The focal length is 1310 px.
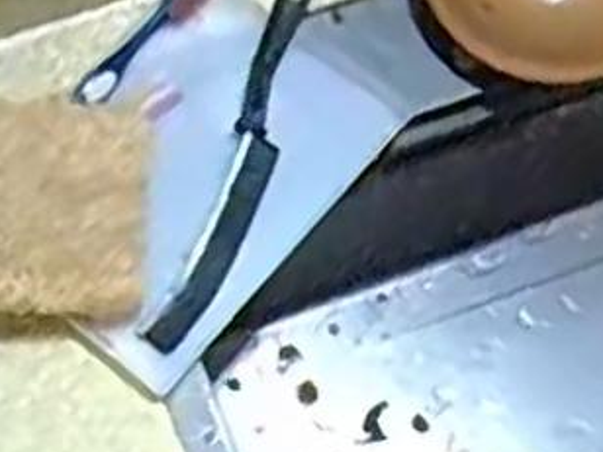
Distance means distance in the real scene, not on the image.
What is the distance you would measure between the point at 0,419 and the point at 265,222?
16.0cm

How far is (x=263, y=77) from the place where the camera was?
652mm

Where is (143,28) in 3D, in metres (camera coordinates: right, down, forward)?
(-0.082, -0.102, 0.677)

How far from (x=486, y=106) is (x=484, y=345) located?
0.208 m

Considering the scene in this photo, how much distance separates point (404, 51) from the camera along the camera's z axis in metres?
0.689

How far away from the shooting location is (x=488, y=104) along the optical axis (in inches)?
27.06

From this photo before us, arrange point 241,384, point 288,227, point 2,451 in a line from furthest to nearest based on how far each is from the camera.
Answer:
point 241,384, point 288,227, point 2,451

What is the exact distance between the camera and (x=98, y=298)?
592 millimetres

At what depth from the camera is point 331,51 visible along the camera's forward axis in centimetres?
68.3

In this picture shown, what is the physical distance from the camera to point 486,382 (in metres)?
0.834

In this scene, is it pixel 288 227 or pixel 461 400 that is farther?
pixel 461 400

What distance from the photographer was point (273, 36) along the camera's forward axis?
26.29 inches

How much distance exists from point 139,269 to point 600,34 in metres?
0.266

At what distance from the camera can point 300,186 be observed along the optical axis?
65.5 centimetres

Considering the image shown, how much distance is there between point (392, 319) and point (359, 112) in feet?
0.684

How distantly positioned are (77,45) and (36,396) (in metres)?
0.187

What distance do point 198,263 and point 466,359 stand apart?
27.3 cm

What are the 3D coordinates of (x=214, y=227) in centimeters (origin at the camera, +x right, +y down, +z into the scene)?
(-4.2, 0.1, 63.1)

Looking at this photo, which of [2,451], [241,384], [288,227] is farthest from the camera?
[241,384]

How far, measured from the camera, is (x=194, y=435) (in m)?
0.603

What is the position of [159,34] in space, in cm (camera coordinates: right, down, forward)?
(-7.3, -9.9, 67.5)

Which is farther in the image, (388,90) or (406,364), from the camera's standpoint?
(406,364)

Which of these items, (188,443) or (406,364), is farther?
(406,364)
